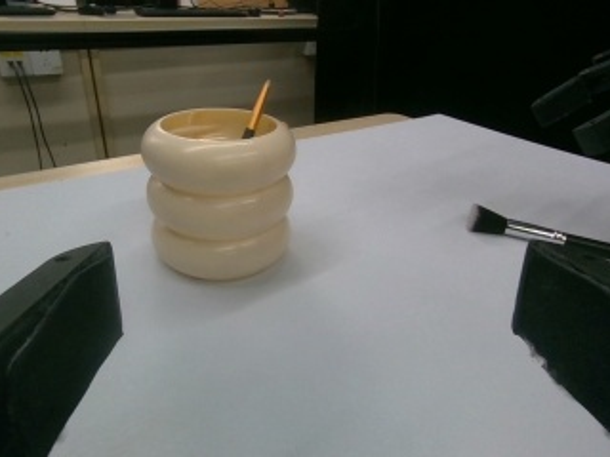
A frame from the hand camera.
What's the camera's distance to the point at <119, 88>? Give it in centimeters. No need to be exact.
Approximately 140 cm.

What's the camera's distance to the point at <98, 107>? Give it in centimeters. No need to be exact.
Approximately 136 cm.

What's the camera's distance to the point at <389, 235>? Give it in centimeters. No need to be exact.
Approximately 36 cm.

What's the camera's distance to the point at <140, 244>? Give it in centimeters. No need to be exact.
Approximately 31 cm.

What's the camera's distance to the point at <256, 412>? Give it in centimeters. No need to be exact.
Approximately 20 cm.

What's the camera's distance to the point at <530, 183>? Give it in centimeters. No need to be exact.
Approximately 48 cm.

